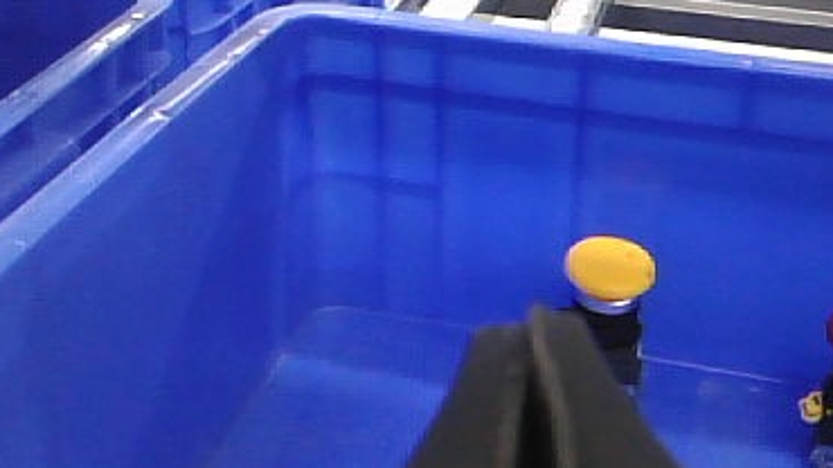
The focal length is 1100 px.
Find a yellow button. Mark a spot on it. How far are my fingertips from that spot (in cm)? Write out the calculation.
Where the fingertips would meet: pixel (531, 402), depth ≈ 11.7 cm
Yellow button: pixel (608, 266), depth ≈ 44.3 cm
Ahead = object depth - fingertip depth = 44.3 - 11.7 = 32.6 cm
Right of the fingertips ≈ 3.3 cm
Down from the fingertips ≈ 3.4 cm
Total distance = √(ahead² + right² + down²) = √(32.6² + 3.3² + 3.4²) = 32.9 cm
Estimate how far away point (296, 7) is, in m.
0.469
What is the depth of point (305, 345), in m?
0.503
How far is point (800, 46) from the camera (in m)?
1.041
